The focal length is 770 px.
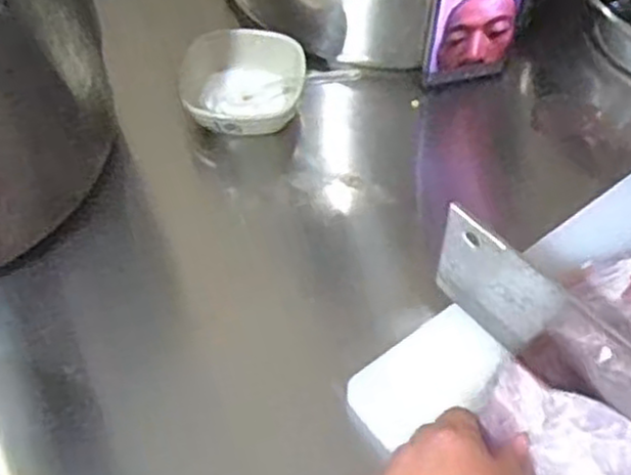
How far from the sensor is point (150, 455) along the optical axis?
837mm

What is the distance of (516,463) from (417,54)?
363mm

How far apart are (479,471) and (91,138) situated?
0.36m

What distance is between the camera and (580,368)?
1.502 feet

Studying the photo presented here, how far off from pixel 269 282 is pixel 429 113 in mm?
292

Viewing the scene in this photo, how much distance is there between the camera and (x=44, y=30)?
19.59 inches

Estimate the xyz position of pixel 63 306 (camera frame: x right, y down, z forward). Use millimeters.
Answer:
(-248, 68, 776)

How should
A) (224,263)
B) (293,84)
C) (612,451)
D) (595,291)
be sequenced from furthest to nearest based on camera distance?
(224,263)
(293,84)
(595,291)
(612,451)

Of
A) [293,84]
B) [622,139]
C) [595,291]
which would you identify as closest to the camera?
[595,291]

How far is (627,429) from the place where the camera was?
0.43 m

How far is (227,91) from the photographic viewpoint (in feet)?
2.11

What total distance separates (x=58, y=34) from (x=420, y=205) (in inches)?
14.99

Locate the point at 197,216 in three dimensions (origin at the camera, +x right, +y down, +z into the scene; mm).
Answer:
(-125, -23, 830)

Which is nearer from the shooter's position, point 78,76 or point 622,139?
point 78,76

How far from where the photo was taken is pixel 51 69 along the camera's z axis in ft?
1.70

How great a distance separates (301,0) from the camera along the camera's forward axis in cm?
65.7

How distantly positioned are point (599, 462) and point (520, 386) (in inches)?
2.32

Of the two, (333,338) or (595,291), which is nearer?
(595,291)

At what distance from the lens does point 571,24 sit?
0.74 m

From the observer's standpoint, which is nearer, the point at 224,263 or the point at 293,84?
the point at 293,84

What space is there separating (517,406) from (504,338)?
58 mm

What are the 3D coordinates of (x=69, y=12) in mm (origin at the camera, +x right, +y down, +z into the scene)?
(-160, -146, 505)

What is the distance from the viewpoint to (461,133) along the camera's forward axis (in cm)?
70.3
